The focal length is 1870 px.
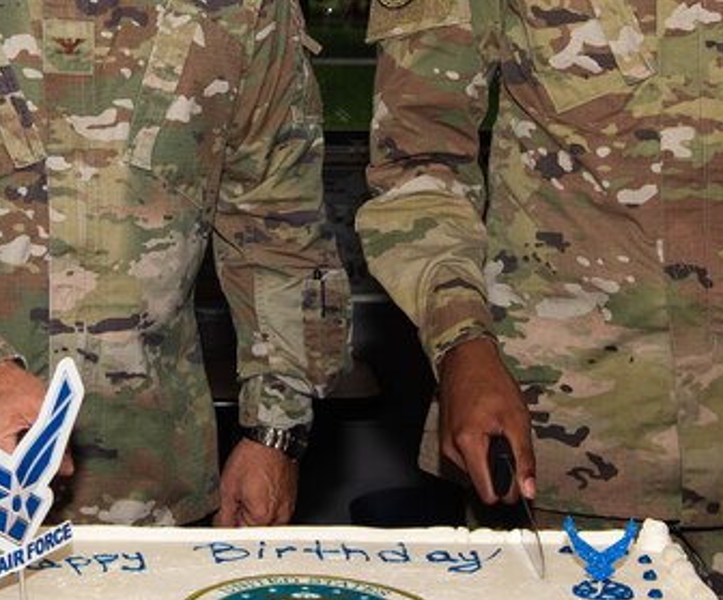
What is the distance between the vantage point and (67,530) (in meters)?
1.42

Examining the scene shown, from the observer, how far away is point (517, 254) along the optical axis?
1968mm

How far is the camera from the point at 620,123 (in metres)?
1.92

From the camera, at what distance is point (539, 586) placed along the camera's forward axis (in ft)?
5.00

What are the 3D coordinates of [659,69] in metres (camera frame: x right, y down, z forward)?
(0.31, -0.24, 1.94)

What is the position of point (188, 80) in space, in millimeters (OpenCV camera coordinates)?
(-187, -237, 2003)

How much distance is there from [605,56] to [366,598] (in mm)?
707

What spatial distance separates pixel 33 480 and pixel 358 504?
304 cm

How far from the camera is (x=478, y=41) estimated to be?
193 centimetres

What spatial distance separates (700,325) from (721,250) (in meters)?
0.08

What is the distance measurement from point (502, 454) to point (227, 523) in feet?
1.59

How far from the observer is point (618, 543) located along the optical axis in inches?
61.0

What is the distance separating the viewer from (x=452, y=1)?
1.92 meters

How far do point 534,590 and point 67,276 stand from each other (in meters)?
0.69

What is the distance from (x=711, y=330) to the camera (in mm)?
1945

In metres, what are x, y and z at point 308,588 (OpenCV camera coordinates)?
(-0.04, 0.23, 1.49)

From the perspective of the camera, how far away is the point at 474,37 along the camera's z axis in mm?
1928

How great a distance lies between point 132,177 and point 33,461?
620 mm
